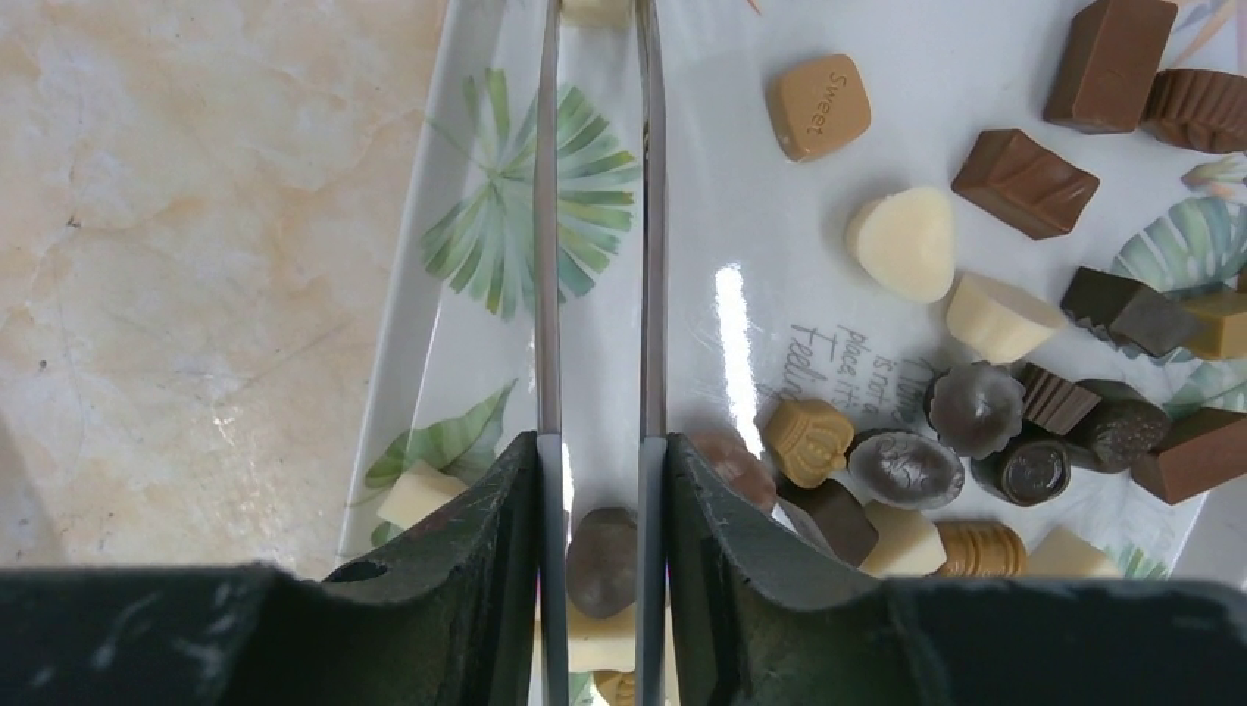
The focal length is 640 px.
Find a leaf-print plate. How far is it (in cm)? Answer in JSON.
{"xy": [790, 330], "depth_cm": 20.5}
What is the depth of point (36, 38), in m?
0.18
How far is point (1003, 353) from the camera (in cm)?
18.9
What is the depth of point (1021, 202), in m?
0.19
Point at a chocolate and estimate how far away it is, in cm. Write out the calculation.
Pixel: (1019, 183)
Edge pixels: (972, 152), (1078, 216)
Apparent size = √((1078 - 972)² + (216 - 152)²) = 124 px
Real size ≈ 3.6 cm
Distance from the camera = focal length × real size / apparent size = 640 × 3.6 / 124 = 18.6 cm
